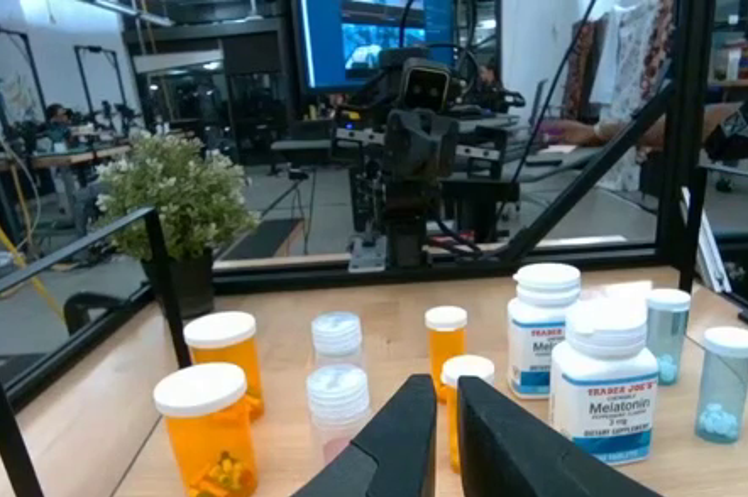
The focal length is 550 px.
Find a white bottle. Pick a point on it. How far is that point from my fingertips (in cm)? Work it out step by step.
Where the fingertips would meet: at (440, 405), depth: about 11.0 cm
White bottle: at (606, 365), depth: about 27.2 cm
Forward = object depth - fingertip depth = 27.2 - 11.0 = 16.2 cm
Right of the fingertips: about 9.8 cm
Down from the fingertips: about 0.9 cm
Distance = sqrt(forward^2 + right^2 + down^2) = sqrt(16.2^2 + 9.8^2 + 0.9^2) = 19.0 cm
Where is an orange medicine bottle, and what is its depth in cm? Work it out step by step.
Pixel: (200, 398)
Opposite edges: (171, 441), (250, 432)
Span in pixels = sqrt((250 - 171)^2 + (441 - 432)^2) = 80 px
Real span: about 3.9 cm
Distance = focal length * real span / span in pixels = 550 * 3.9 / 80 = 26.8 cm
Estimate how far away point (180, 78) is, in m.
4.406
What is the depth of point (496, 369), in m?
0.419
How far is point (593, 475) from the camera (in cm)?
6.5
